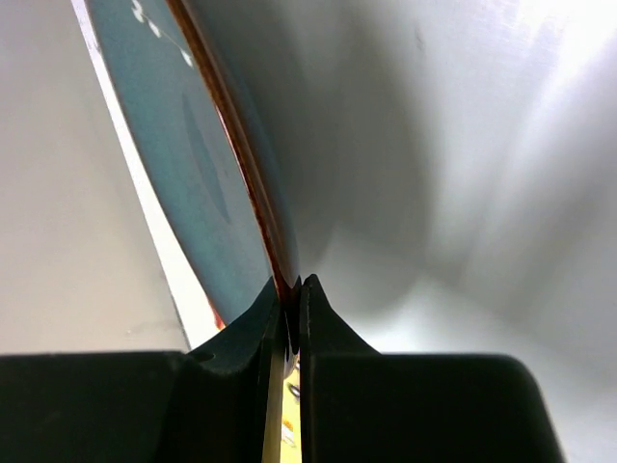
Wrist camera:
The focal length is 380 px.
The camera is separated from the surface at [97, 67] by 12.6 inches.
Between the surface at [42, 287] and the surface at [296, 151], the nearer to the camera turns out to be the surface at [296, 151].
The difference in camera distance, the surface at [197, 339] minus the surface at [493, 75], is 16.9 inches.
The actual distance between the surface at [97, 67] and the surface at [17, 141] is close to 3.6 inches.
The estimated depth of the surface at [17, 141] from the camera is 12.5 inches.
